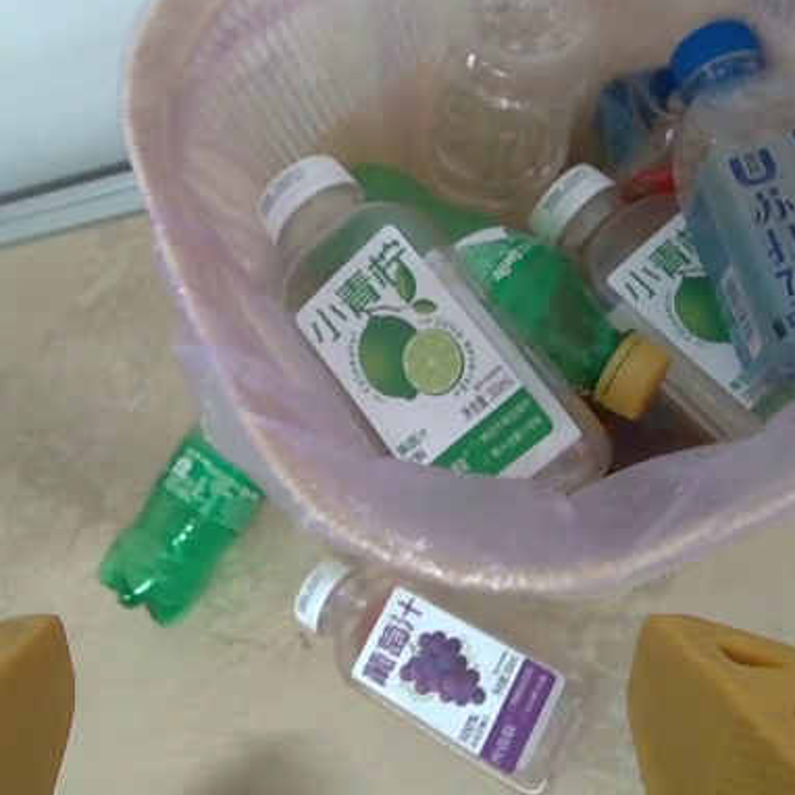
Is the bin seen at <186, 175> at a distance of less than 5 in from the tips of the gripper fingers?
No.

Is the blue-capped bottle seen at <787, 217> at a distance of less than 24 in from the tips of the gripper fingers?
Yes.

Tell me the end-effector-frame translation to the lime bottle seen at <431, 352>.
Right 1.1 in, down 2.2 in and forward 7.4 in.

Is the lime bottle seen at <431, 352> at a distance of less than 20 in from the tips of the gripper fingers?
Yes.

